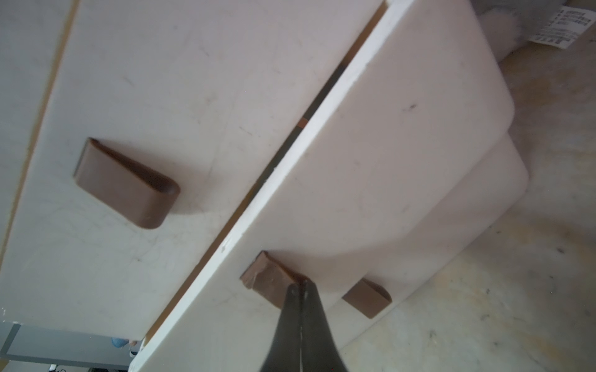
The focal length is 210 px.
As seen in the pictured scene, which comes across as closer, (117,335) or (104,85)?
(104,85)

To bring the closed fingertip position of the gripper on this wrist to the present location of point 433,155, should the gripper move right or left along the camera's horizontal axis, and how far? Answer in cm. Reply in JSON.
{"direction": "right", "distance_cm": 5.5}

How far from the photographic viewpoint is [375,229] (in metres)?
0.099

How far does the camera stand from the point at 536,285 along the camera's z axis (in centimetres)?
11.9

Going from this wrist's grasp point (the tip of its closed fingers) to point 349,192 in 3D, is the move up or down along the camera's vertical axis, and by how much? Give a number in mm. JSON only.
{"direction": "up", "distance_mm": 47}

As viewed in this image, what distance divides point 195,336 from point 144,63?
0.116 metres

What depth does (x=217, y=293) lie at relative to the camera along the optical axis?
0.097 m

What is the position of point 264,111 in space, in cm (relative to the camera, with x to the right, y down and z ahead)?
(-1.3, -2.5, 7.8)

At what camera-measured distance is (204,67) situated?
0.068 meters

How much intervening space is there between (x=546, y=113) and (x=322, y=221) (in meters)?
0.191

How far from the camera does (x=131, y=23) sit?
60mm

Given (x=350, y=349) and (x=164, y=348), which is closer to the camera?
(x=164, y=348)

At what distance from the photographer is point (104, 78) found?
65 mm

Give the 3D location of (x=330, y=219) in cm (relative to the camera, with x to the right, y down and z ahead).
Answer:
(1.3, 1.5, 9.1)

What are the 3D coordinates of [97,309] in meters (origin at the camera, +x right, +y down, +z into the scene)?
(-0.107, 0.062, 0.109)

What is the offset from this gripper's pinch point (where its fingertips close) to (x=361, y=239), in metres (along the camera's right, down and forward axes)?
(0.029, -0.025, 0.005)

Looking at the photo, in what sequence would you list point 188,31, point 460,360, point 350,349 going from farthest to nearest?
point 350,349 → point 460,360 → point 188,31

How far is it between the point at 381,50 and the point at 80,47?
3.54 inches

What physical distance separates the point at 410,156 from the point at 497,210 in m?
0.108

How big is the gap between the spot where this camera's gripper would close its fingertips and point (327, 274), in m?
0.019

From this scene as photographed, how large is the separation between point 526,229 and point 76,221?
0.795ft

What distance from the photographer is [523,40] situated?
0.599 feet

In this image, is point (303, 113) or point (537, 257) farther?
point (537, 257)

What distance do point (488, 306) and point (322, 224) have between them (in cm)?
12.8

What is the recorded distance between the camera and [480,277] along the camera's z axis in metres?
0.139

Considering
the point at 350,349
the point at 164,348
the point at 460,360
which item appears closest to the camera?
the point at 164,348

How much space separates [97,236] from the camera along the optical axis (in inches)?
3.58
